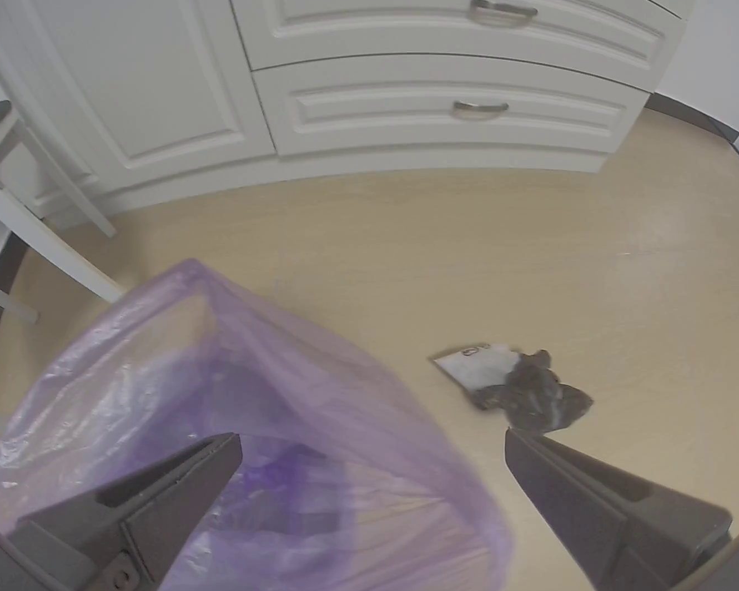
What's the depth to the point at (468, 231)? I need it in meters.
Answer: about 0.530 m
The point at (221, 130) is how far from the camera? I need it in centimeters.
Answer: about 46.4 cm
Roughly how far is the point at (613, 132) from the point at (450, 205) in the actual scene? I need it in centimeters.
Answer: about 43.4 cm
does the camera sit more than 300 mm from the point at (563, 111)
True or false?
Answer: true
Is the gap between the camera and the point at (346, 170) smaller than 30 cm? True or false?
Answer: false
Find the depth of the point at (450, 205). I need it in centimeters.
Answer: about 56.0 cm
